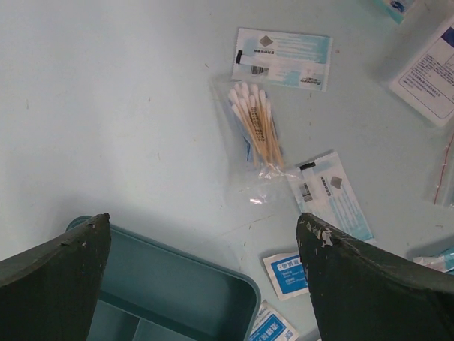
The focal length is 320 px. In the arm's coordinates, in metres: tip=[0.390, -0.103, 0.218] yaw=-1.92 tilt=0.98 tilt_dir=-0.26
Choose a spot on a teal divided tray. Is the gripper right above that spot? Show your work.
Teal divided tray: pixel (178, 307)
Spot straight below the gripper: (227, 217)
Gap right in the picture: about -0.054 m
Gap up in the picture: about -0.096 m
Picture right, in the arm's axes = (cos(yaw), sin(yaw)) = (cos(-1.92), sin(-1.92)) = (-0.342, -0.940)
Picture up, in the arm's axes = (-sin(yaw), cos(yaw)) = (0.940, -0.342)
Move = gap right * picture right + gap up * picture up = -0.054 * (-0.342, -0.940) + (-0.096) * (0.940, -0.342) = (-0.072, 0.084) m
New position = tip + move = (0.390, -0.103) + (-0.072, 0.084) = (0.318, -0.019) m
Distance to move = sqrt((-0.072)^2 + 0.084^2) = 0.111 m
Lined up (within 0.02 m)? 0.111 >= 0.02, so no
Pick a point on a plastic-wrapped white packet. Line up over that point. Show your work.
Plastic-wrapped white packet: pixel (284, 266)
Spot straight below the gripper: (227, 217)
Gap right in the picture: about 0.059 m
Gap up in the picture: about -0.051 m
Picture right, in the arm's axes = (cos(yaw), sin(yaw)) = (cos(-1.92), sin(-1.92)) = (-0.342, -0.940)
Picture up, in the arm's axes = (-sin(yaw), cos(yaw)) = (0.940, -0.342)
Move = gap right * picture right + gap up * picture up = 0.059 * (-0.342, -0.940) + (-0.051) * (0.940, -0.342) = (-0.068, -0.038) m
New position = tip + move = (0.390, -0.103) + (-0.068, -0.038) = (0.322, -0.141) m
Distance to move = sqrt((-0.068)^2 + (-0.038)^2) = 0.078 m
Lined up already (within 0.02 m)? 0.078 >= 0.02, so no
